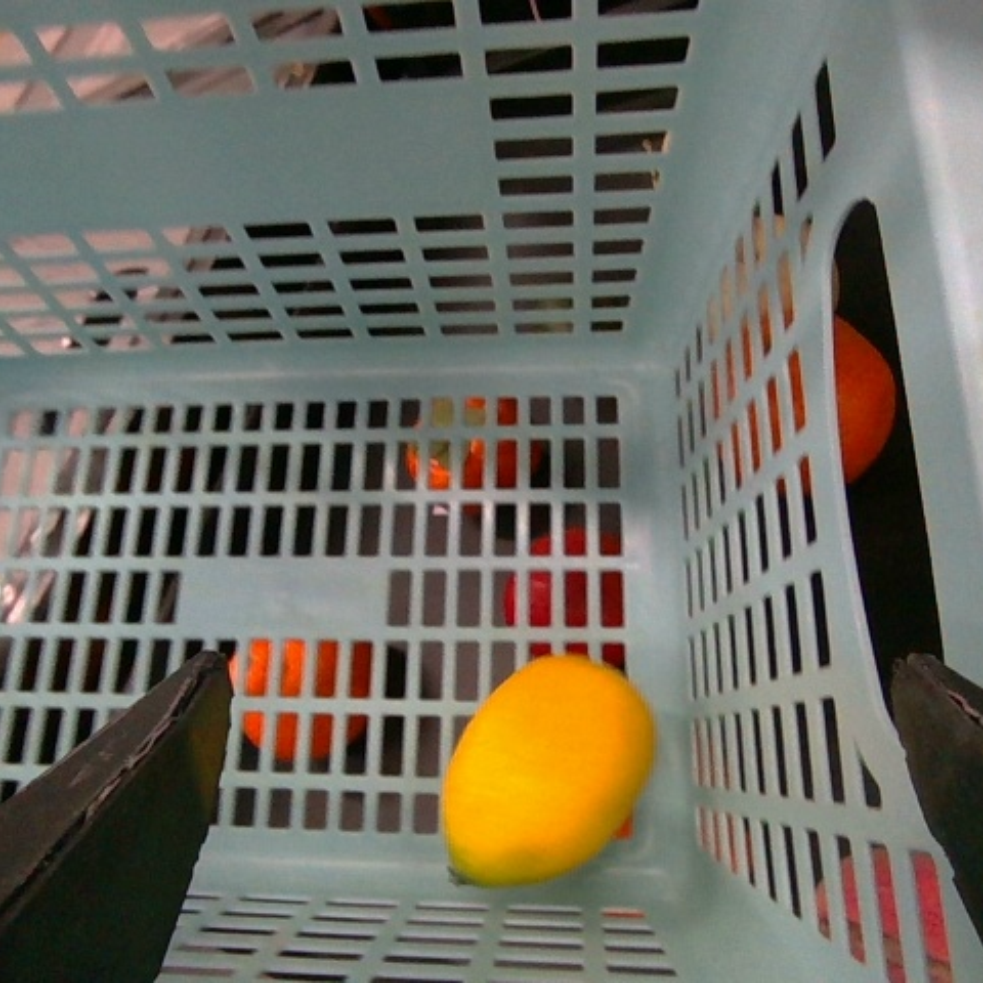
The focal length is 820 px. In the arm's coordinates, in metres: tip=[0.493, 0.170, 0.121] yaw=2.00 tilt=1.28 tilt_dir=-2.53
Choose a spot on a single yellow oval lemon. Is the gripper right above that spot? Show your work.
Single yellow oval lemon: pixel (547, 764)
Where the gripper would land: (819, 929)
Error right in the image ≈ -0.074 m
Error up in the image ≈ 0.058 m
Image right, in the arm's axes = (cos(yaw), sin(yaw)) = (cos(2.00), sin(2.00)) = (-0.416, 0.909)
Image up, in the arm's axes = (-sin(yaw), cos(yaw)) = (-0.909, -0.416)
Move = error right × image right + error up × image up = -0.074 × (-0.416, 0.909) + 0.058 × (-0.909, -0.416) = (-0.022, -0.091) m
New position = tip + move = (0.493, 0.170) + (-0.022, -0.091) = (0.471, 0.079) m
Distance to move = √((-0.022)² + (-0.091)²) = 0.094 m
Lined up (within 0.02 m)? 0.094 ≥ 0.02, so no
